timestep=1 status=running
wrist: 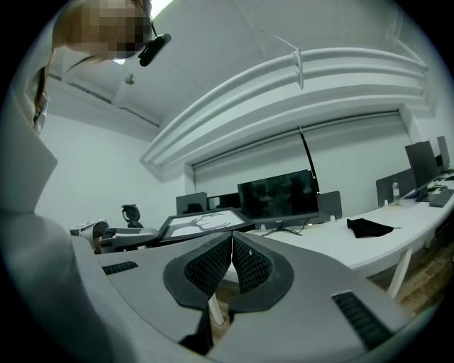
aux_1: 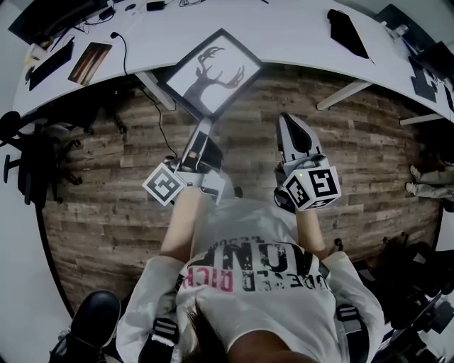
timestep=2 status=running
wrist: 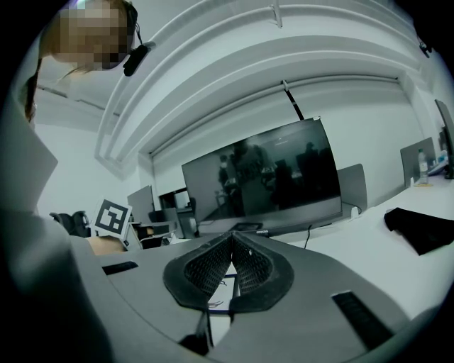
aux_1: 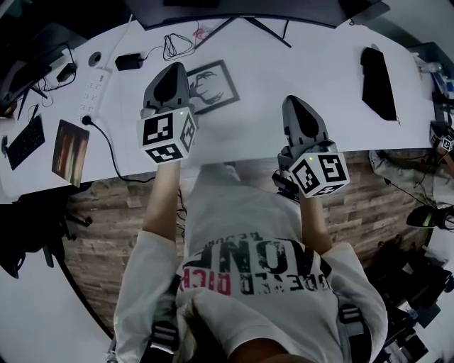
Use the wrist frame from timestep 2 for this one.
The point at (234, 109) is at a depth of 0.82 meters.
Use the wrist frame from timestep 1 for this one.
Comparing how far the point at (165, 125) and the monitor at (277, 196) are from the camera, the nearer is the monitor at (277, 196).
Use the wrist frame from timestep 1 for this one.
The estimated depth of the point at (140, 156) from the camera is 1.62 meters.
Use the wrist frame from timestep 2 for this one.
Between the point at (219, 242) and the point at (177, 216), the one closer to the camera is the point at (219, 242).
